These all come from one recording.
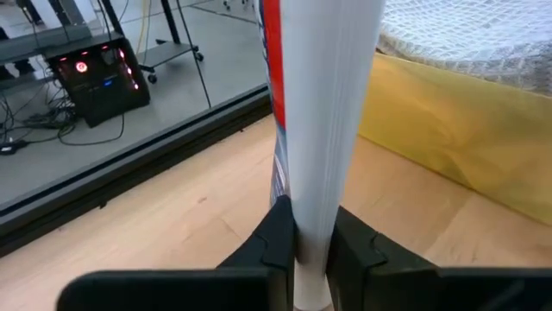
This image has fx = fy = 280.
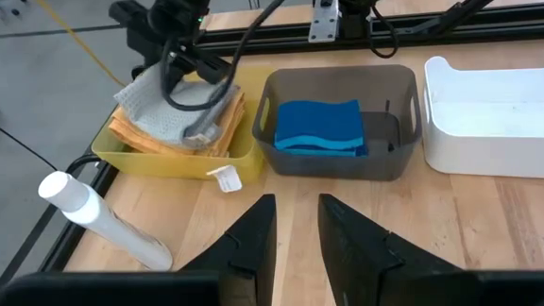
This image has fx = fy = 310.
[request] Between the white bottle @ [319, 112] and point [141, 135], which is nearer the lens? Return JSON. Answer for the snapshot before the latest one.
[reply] {"estimate": "white bottle @ [319, 112]"}
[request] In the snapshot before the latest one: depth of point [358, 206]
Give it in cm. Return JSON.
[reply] {"estimate_cm": 16.5}
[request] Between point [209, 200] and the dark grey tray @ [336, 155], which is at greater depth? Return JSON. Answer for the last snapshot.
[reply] {"estimate": "point [209, 200]"}
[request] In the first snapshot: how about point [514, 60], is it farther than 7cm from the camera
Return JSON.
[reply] {"estimate": true}
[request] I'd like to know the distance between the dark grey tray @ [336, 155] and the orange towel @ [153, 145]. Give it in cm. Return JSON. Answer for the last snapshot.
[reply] {"estimate_cm": 26.3}
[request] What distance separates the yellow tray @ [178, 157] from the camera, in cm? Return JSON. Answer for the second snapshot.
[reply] {"estimate_cm": 41.1}
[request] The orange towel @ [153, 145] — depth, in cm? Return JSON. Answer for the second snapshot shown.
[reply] {"estimate_cm": 44.5}
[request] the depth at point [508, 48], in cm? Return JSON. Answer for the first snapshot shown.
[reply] {"estimate_cm": 12.5}
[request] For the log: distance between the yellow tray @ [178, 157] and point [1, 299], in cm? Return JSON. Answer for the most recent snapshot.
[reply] {"estimate_cm": 38.7}
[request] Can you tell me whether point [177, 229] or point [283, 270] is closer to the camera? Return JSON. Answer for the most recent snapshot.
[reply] {"estimate": "point [283, 270]"}
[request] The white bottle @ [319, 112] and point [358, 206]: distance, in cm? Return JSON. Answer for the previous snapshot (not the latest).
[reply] {"estimate_cm": 12.1}
